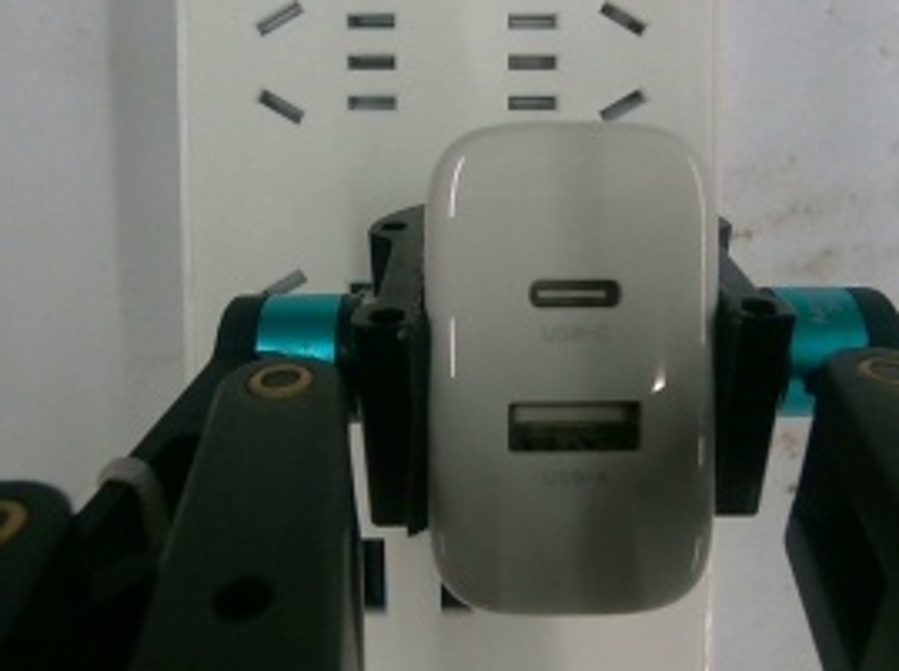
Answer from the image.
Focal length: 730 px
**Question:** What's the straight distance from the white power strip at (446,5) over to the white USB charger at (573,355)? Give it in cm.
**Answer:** About 7.4 centimetres apart.

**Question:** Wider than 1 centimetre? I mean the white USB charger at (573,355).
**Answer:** Yes.

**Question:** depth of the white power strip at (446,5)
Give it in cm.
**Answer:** It's 11.3 centimetres away.

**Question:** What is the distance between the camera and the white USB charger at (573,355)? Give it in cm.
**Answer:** Close to 6.2 centimetres.

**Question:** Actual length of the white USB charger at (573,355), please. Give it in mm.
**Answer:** around 43 millimetres

